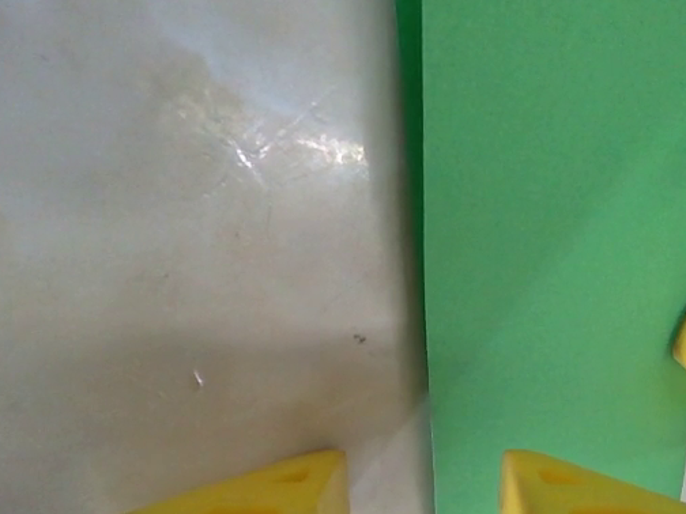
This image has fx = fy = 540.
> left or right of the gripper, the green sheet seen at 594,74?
right
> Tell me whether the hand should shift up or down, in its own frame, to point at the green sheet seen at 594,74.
up
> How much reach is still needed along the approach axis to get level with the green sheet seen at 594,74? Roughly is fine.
roughly 4cm
